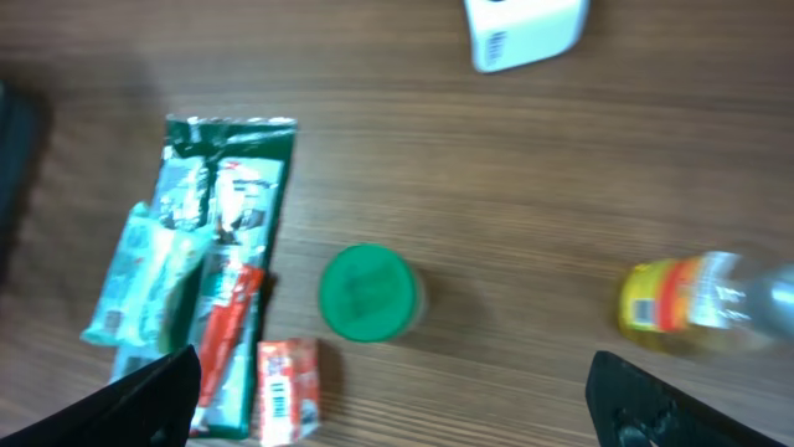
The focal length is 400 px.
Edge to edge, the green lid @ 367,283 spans 6.6 centimeters.
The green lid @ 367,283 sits 26.4 centimeters from the camera.
